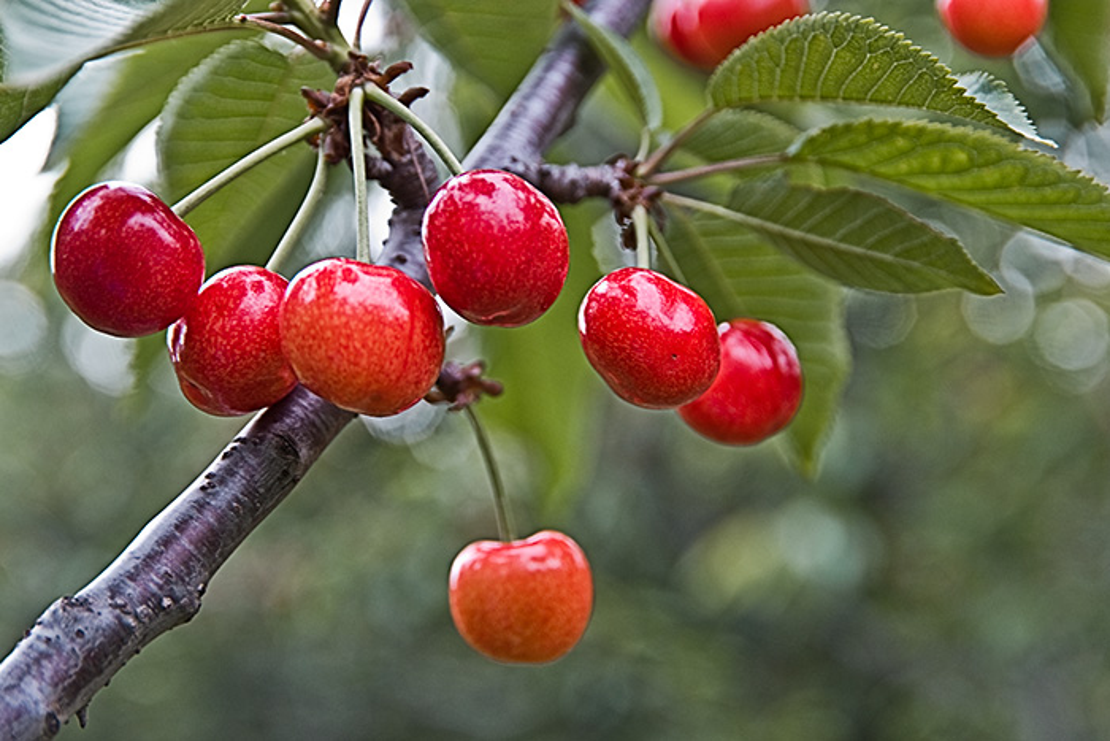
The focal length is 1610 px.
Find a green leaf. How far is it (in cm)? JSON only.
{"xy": [852, 237], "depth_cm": 27.4}
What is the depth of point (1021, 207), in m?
0.245
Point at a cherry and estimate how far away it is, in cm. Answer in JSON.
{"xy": [362, 335], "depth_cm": 20.6}
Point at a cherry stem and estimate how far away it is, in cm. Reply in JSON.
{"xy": [359, 172], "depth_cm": 22.0}
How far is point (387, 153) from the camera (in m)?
0.241
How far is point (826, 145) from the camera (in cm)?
26.7
